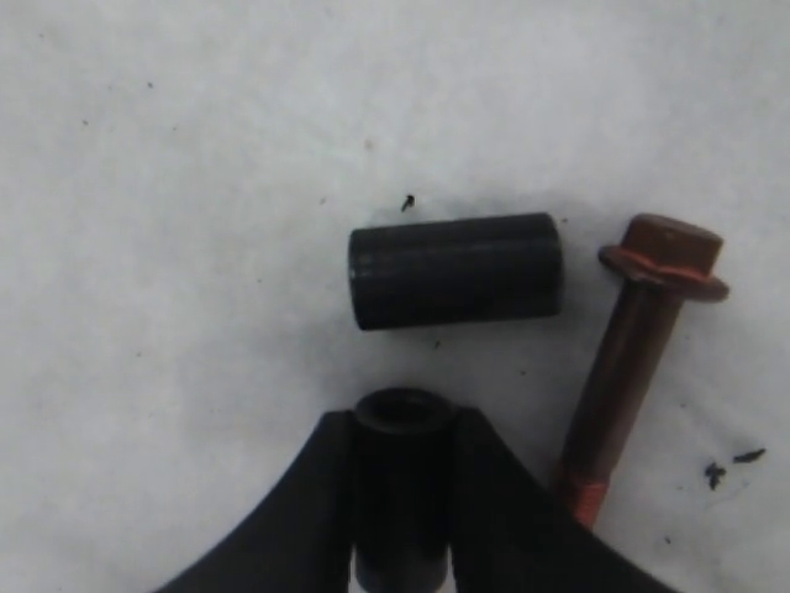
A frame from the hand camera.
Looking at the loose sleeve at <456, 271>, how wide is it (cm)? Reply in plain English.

The span of the loose sleeve at <456, 271> from edge to edge is 1.7 centimeters.

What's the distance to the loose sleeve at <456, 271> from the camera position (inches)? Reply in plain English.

The distance between the lens and the loose sleeve at <456, 271> is 3.9 inches.

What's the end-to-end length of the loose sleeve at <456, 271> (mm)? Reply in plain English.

The longest measurement of the loose sleeve at <456, 271> is around 35 millimeters.

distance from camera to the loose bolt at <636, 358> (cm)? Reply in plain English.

The camera sees the loose bolt at <636, 358> at a depth of 10.4 centimeters.

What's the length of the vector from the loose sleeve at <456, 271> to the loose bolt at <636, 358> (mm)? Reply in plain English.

The loose bolt at <636, 358> lies at a distance from the loose sleeve at <456, 271> of about 35 millimeters.

